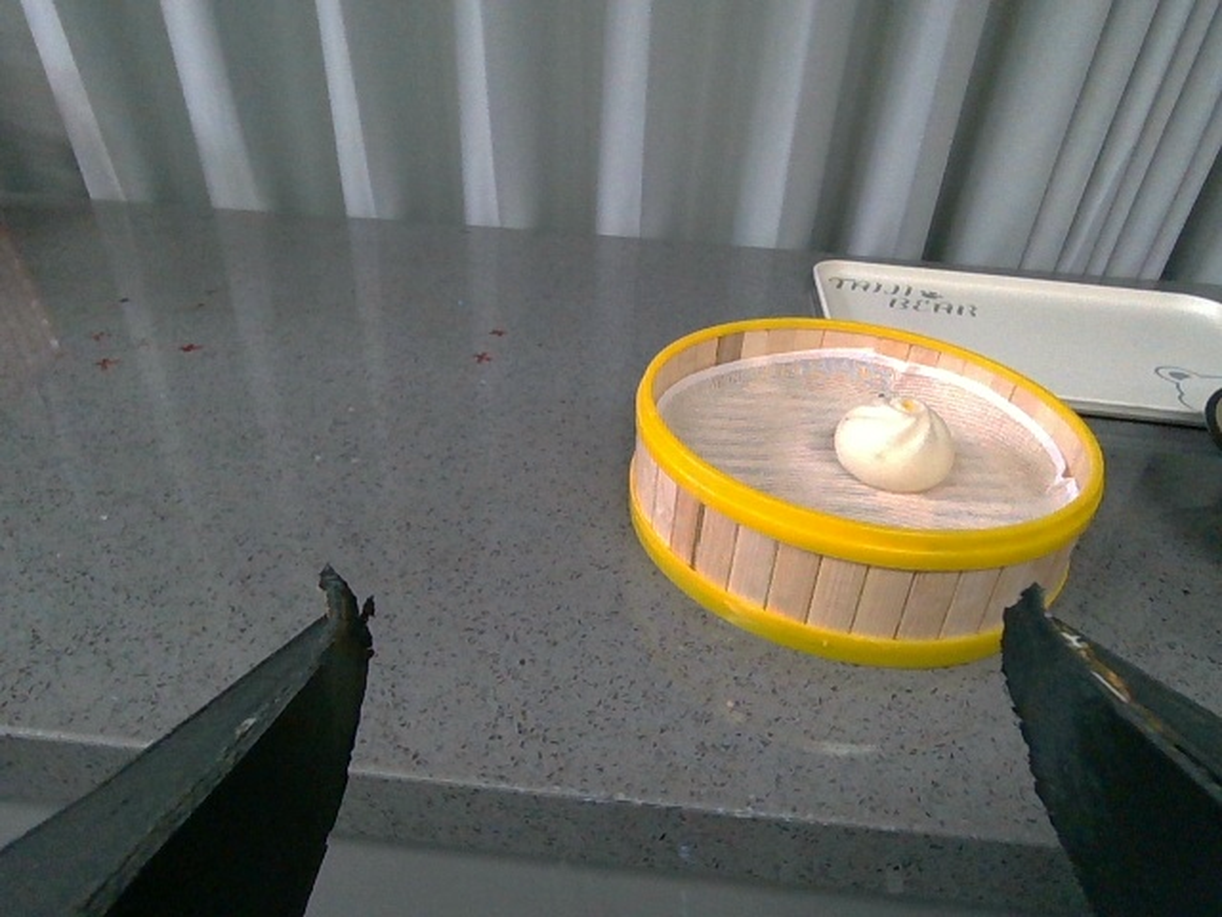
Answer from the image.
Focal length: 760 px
(1) teleop here, will the small white pleated bun at (896, 446) fit between the pads at 5 in open?
Solution: Yes.
(2) Which is farther from the spot the photo was taken from, the small white pleated bun at (896, 446) or the yellow-rimmed wooden steamer basket at (860, 583)?
Solution: Of the two, the small white pleated bun at (896, 446) and the yellow-rimmed wooden steamer basket at (860, 583), the farther is the small white pleated bun.
